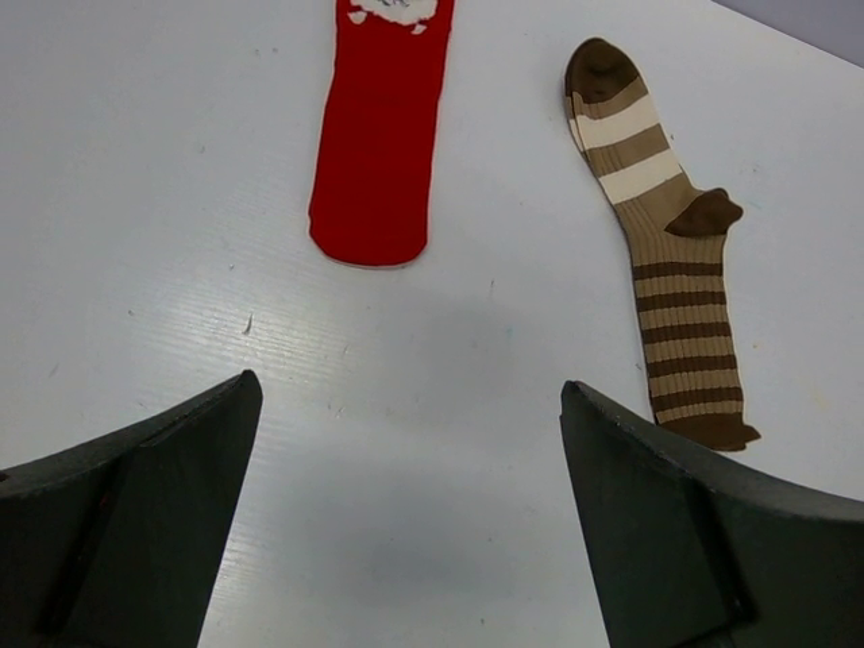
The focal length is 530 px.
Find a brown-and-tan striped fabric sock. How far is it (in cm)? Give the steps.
Position in the image: (677, 223)
Edges: (622, 52), (737, 448)
Apparent size = √((737 − 622)² + (448 − 52)²) = 412 px
Physical size ≈ 31.6 cm
Distance = focal length × physical size ÷ apparent size = 530 × 31.6 ÷ 412 = 40.7 cm
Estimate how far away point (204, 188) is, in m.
0.341
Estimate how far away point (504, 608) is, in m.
0.344
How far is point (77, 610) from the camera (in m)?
0.075
